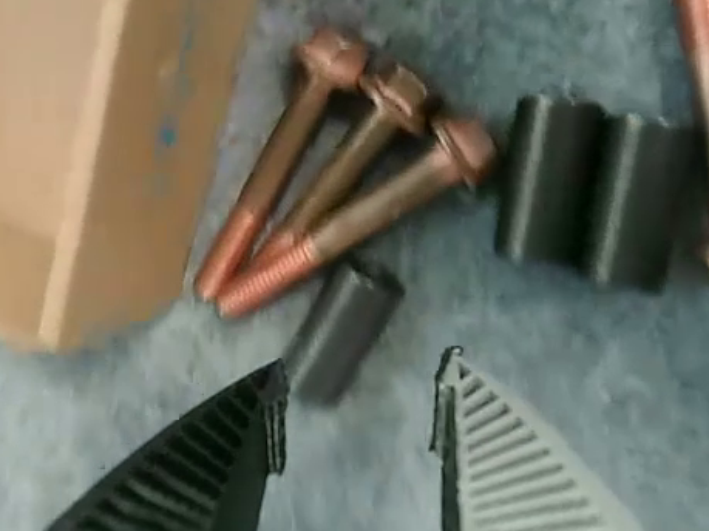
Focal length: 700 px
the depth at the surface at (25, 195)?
19.8 centimeters

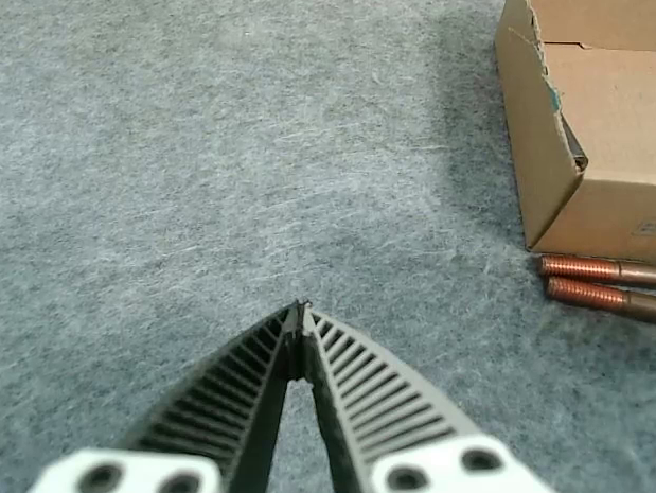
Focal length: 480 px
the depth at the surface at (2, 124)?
25.5 centimeters

